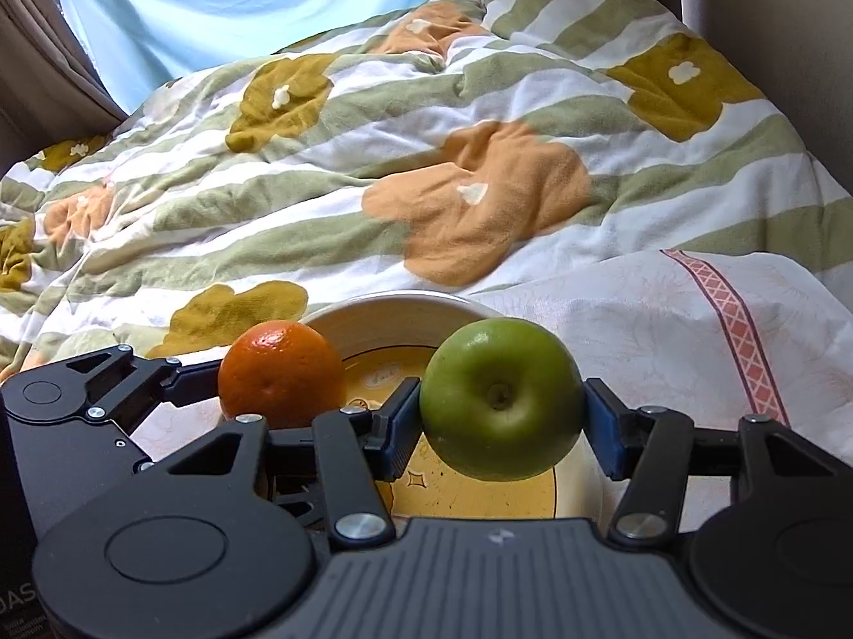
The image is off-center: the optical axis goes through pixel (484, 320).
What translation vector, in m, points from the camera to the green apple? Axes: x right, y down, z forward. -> (0.001, 0.029, 0.121)
